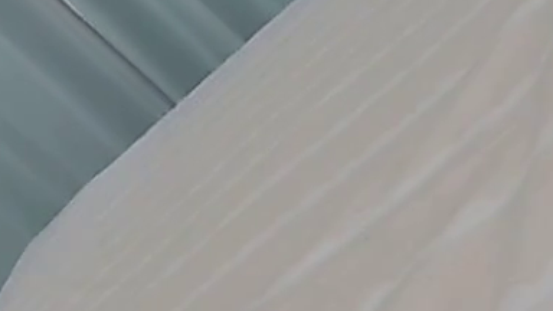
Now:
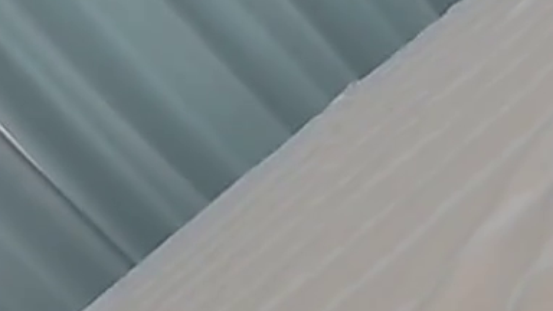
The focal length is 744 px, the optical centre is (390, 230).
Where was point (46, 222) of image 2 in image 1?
[91, 68]
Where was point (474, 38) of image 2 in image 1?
out of view
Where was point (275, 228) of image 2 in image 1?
[325, 42]
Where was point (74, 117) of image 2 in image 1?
out of view
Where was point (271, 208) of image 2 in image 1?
[318, 29]
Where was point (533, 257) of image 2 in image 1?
out of view
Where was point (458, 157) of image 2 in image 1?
out of view
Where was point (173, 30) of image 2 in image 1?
out of view
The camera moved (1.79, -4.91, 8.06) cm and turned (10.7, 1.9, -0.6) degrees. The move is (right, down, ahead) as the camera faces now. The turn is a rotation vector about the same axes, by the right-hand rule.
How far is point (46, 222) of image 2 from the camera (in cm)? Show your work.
In image 1: (91, 68)
Lens distortion: too large to triangulate
Depth by eye: about 141.1 cm
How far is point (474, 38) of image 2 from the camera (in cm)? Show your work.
In image 1: out of view, so can't triangulate
Depth by eye: about 78.3 cm
